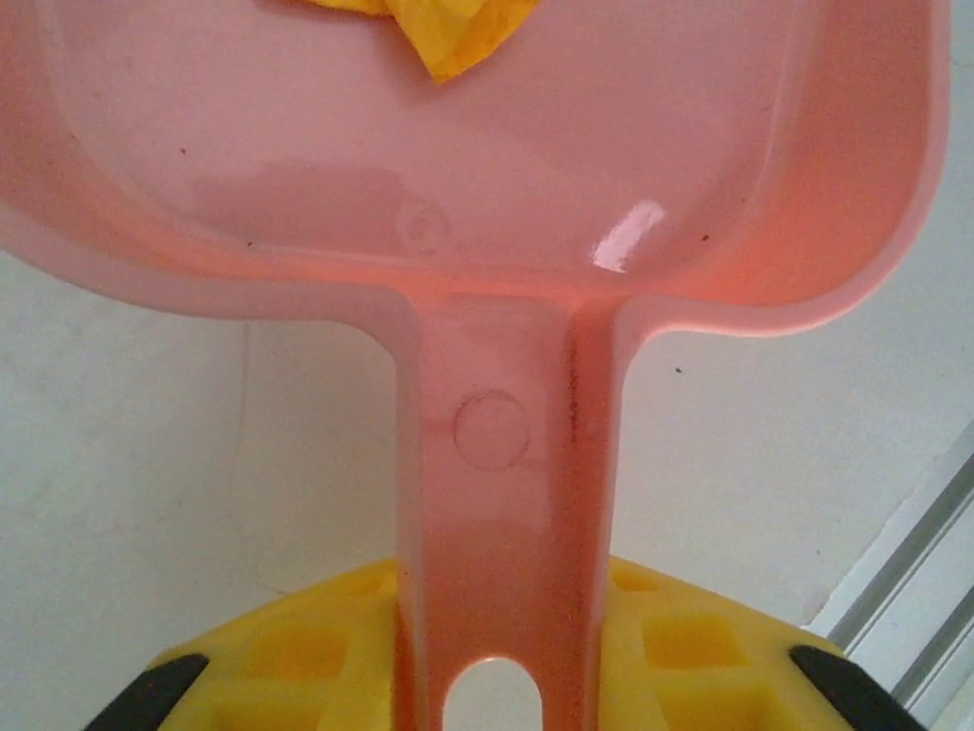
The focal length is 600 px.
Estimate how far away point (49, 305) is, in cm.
8.4
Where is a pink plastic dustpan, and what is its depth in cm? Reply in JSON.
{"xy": [658, 166], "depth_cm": 11.0}
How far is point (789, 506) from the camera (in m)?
0.130
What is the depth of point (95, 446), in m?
0.088
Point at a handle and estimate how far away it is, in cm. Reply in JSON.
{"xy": [509, 389], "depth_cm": 7.3}
